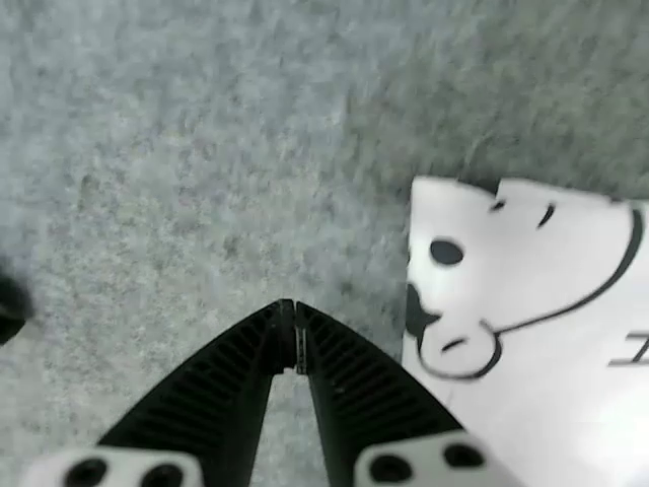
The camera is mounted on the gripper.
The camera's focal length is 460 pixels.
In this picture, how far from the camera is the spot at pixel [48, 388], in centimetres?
19.8 cm
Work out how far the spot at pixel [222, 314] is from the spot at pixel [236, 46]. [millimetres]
95 mm
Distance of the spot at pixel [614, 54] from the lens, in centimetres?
12.1 cm
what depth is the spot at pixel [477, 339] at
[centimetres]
16.4 cm
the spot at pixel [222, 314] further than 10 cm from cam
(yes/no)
yes
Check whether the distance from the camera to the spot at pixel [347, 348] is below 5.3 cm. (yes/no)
no
